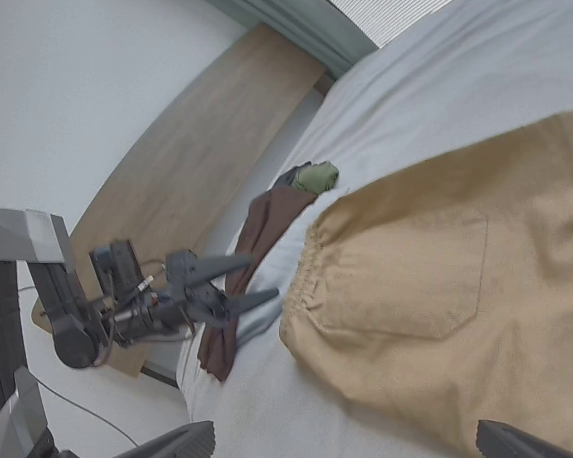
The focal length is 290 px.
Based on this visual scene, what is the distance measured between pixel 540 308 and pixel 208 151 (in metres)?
1.090

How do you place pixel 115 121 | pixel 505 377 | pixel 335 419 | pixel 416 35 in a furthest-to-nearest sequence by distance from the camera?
pixel 115 121 > pixel 416 35 > pixel 335 419 > pixel 505 377

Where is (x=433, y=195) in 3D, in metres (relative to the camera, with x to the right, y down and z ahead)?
(0.129, -0.033, 0.238)

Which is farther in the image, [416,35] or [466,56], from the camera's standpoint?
[416,35]

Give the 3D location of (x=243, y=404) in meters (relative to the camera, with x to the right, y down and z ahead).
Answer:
(-0.070, 0.243, 0.364)

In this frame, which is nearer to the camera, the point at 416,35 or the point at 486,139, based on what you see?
the point at 486,139

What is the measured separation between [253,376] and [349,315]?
0.769ft

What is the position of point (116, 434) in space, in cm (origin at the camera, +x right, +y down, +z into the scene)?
(-63.2, 67.2, 79.8)

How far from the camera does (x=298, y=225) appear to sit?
48.5 centimetres

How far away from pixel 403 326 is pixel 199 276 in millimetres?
244

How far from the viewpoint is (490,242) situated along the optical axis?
178 millimetres

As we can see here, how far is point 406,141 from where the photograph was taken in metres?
0.401

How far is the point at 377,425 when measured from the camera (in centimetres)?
17.3

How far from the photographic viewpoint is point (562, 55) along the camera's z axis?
21.0 centimetres

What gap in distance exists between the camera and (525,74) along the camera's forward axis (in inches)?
9.83

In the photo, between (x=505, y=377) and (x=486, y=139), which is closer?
(x=505, y=377)

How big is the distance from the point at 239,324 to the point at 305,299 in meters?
0.229

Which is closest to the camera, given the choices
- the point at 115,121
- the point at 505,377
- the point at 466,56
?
the point at 505,377

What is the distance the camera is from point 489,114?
271 millimetres

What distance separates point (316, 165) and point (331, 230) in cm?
27.2

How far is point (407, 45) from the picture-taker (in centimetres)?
77.5

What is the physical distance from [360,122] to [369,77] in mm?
351

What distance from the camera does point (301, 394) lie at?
0.270 meters
